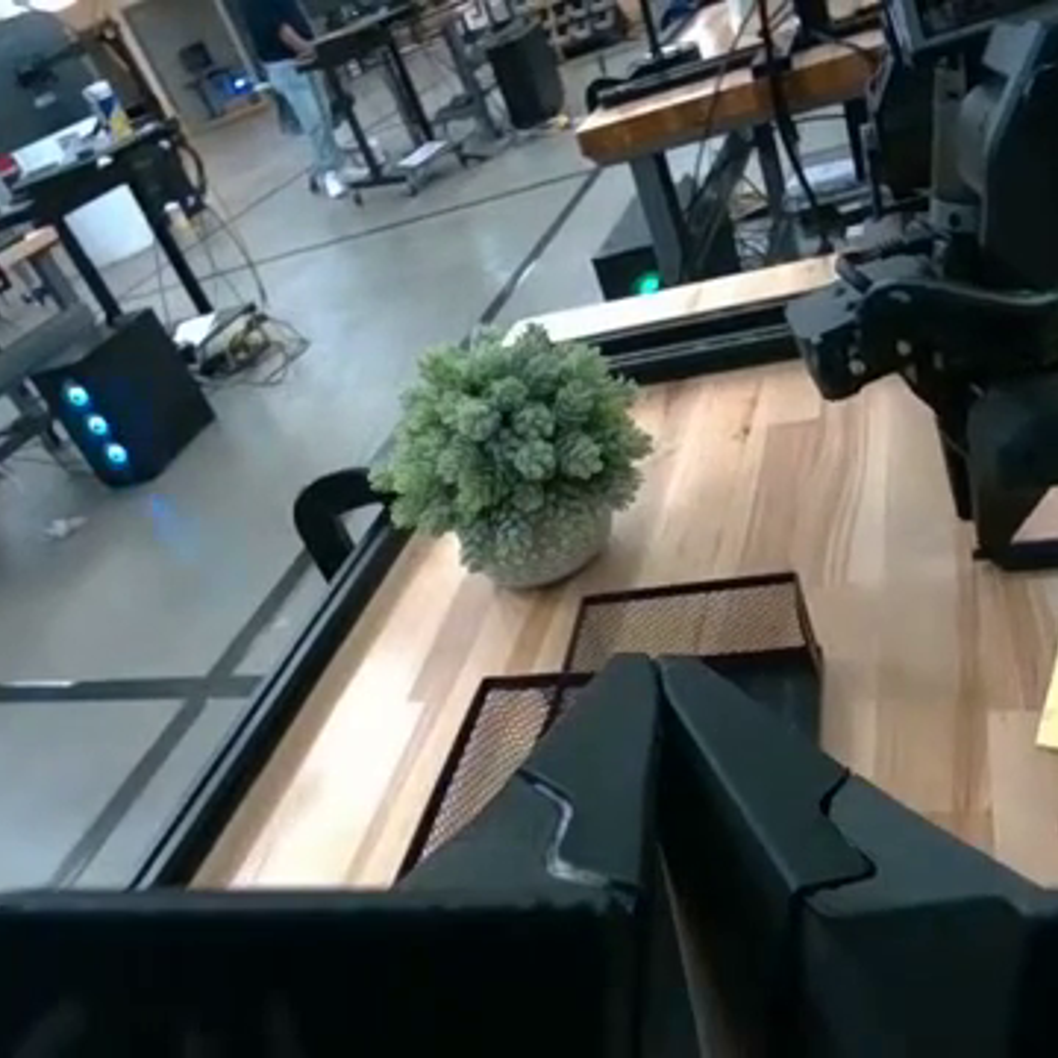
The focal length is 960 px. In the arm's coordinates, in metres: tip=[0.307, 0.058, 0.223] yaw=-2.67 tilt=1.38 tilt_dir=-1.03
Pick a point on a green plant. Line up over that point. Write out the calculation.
Green plant: at (521, 442)
Going straight down, the gripper lands: below the picture
Gap right in the picture ≈ -0.083 m
Gap up in the picture ≈ 0.344 m
Picture right, in the arm's axes = (cos(yaw), sin(yaw)) = (cos(-2.67), sin(-2.67)) = (-0.891, -0.454)
Picture up, in the arm's axes = (-sin(yaw), cos(yaw)) = (0.454, -0.891)
Move = gap right × picture right + gap up × picture up = -0.083 × (-0.891, -0.454) + 0.344 × (0.454, -0.891) = (0.230, -0.269) m
New position = tip + move = (0.307, 0.058) + (0.230, -0.269) = (0.537, -0.211) m
Distance to move = √(0.230² + (-0.269)²) = 0.354 m
Lined up before moving (within 0.02 m)? 0.354 ≥ 0.02, so no
